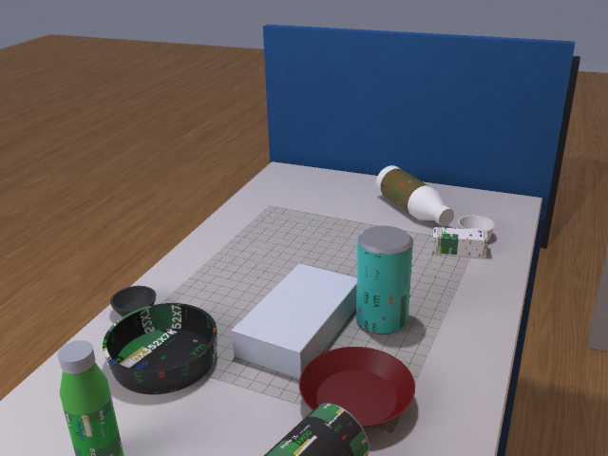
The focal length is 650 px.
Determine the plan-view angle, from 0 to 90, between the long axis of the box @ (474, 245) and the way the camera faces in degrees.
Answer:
78
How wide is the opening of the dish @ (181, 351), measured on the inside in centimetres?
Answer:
12.2
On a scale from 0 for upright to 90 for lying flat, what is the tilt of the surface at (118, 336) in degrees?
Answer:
8
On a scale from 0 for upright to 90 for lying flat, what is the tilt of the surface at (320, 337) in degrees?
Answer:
0
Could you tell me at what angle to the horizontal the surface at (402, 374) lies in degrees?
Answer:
48
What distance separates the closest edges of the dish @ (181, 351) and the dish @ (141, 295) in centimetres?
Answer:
2.2
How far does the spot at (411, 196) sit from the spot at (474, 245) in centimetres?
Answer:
14.7
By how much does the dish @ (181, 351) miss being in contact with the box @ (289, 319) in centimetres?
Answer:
1.7
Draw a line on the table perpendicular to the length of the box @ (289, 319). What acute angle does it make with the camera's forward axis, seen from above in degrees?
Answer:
62
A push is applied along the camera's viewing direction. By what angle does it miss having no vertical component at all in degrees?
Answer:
28
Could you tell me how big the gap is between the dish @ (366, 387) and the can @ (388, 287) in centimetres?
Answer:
5.6
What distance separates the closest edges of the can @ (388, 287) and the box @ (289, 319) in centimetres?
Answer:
0.7
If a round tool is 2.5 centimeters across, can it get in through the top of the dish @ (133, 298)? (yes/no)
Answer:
Yes.
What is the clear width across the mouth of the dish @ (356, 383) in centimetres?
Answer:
12.0
